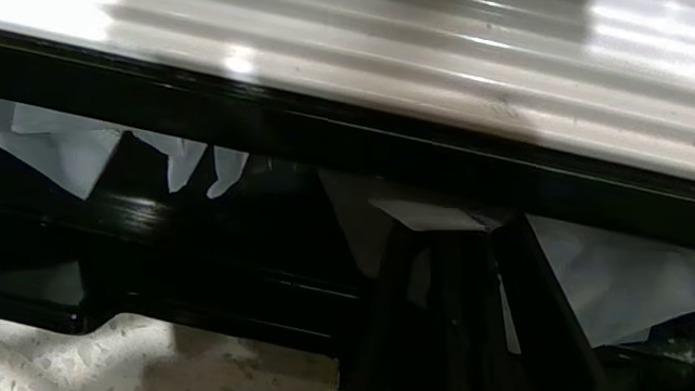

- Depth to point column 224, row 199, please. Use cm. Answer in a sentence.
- Point column 224, row 199 sits about 15.4 cm away.
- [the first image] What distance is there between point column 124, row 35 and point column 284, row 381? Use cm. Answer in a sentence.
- I get 10.4 cm.
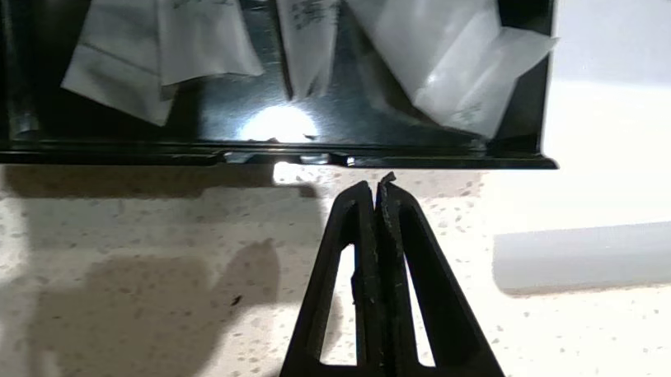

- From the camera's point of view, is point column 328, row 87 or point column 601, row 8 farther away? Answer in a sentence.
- That's point column 601, row 8.
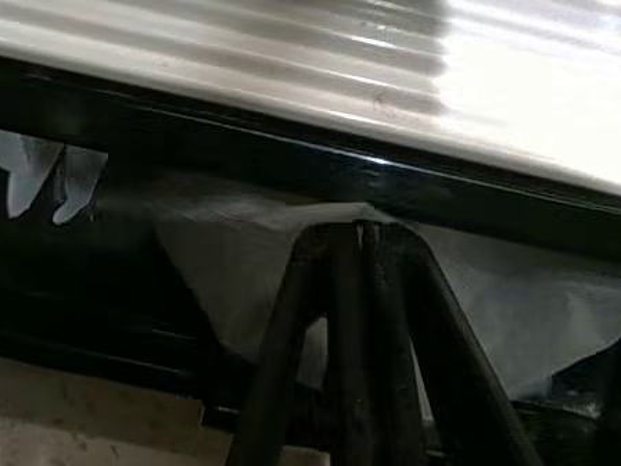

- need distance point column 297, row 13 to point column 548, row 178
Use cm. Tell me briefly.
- About 4.2 cm apart.
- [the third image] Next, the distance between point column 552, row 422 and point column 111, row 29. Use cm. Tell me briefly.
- Around 10.5 cm.
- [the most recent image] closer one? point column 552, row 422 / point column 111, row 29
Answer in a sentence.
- Point column 111, row 29 is in front.
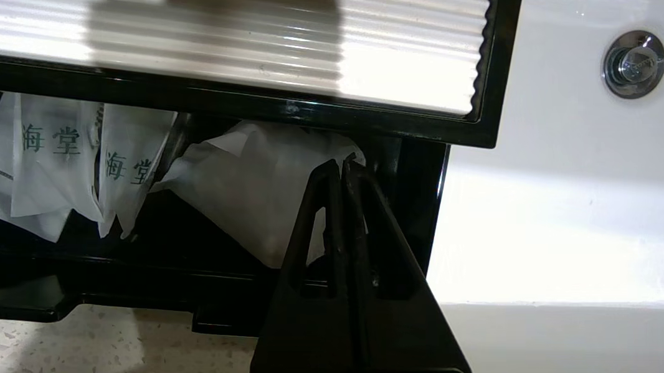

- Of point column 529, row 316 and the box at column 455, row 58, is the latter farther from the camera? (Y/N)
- N
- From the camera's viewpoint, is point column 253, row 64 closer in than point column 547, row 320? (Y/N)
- Y
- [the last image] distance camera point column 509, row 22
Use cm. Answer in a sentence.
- Point column 509, row 22 sits about 12.7 cm away.
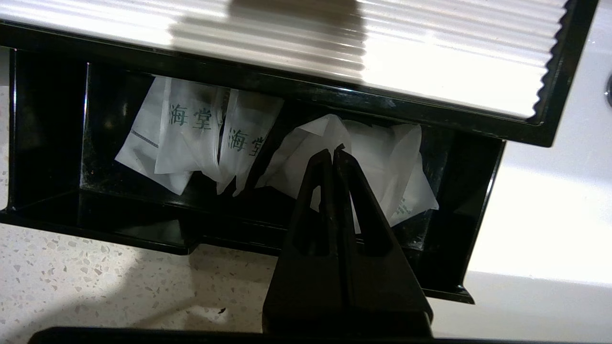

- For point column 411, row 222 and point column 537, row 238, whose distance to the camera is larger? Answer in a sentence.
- Point column 537, row 238 lies farther out.
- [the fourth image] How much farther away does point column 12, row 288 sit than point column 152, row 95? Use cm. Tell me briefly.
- Just about 2.7 cm.
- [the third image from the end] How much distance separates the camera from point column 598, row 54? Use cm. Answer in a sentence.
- The camera is 12.7 cm from point column 598, row 54.
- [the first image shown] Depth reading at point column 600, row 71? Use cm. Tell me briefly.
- Maybe 9.9 cm.
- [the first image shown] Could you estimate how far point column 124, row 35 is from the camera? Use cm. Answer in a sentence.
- The depth is 10.3 cm.
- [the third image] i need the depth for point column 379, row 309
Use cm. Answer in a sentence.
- The depth is 11.0 cm.
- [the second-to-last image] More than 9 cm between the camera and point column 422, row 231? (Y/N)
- Y
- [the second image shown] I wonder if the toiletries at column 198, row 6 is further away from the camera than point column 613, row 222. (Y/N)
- N
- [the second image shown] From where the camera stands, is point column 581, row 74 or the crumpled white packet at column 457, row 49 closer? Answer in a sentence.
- The crumpled white packet at column 457, row 49 is the nearer one.
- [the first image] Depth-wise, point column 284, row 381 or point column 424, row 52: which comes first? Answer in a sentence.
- It's point column 424, row 52.
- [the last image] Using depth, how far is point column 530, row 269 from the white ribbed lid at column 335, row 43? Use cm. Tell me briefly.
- Approximately 34.4 cm.
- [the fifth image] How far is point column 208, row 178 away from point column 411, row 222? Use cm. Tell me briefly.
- About 11.6 cm apart.
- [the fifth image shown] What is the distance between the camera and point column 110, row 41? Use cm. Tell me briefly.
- 11.0 cm from the camera.
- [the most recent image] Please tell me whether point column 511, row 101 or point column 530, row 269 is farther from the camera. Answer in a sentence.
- The more distant is point column 530, row 269.
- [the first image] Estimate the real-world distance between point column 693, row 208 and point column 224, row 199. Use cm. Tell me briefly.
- About 9.5 cm.
